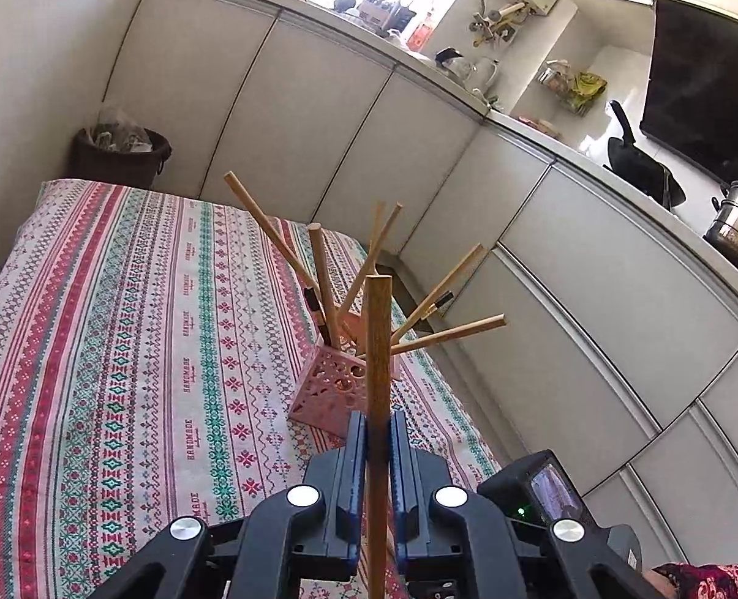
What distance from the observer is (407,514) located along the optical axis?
71 millimetres

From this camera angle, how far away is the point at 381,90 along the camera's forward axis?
1.06 metres

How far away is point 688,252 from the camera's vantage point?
61.1 centimetres

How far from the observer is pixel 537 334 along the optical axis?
0.94 meters

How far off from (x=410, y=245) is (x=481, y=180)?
393 mm

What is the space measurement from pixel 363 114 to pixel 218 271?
85.2 centimetres

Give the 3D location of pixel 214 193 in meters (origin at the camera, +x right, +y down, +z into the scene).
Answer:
(-0.489, -0.343, 1.101)

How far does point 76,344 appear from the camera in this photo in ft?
0.91

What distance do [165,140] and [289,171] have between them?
0.42 meters

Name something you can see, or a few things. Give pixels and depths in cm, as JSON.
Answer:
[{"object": "dark brown wooden chopstick", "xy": [378, 359], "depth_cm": 10.7}]

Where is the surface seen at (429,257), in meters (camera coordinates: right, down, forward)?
(0.220, -0.156, 1.367)

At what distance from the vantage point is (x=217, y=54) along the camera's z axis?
2.703ft

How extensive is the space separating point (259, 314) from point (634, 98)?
1772mm

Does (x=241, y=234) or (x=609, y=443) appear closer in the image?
(x=241, y=234)

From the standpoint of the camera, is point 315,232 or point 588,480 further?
point 588,480

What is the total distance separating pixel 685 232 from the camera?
1.990 ft

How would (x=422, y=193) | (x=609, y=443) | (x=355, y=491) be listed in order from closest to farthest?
(x=355, y=491) → (x=609, y=443) → (x=422, y=193)

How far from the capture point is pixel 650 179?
0.86 metres
